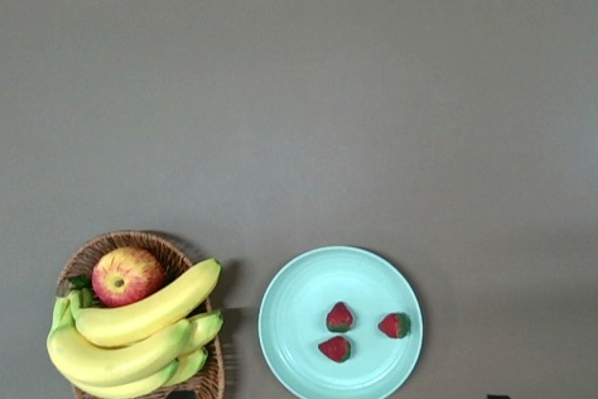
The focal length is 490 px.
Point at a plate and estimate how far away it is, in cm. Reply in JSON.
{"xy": [299, 307], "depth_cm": 60.7}
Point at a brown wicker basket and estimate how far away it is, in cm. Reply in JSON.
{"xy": [207, 394], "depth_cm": 61.2}
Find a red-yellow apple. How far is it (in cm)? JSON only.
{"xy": [126, 277], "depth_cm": 55.4}
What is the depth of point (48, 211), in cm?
63.3
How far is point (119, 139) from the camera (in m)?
0.617
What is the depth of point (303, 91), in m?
0.591
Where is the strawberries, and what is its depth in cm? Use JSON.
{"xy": [334, 347], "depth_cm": 57.8}
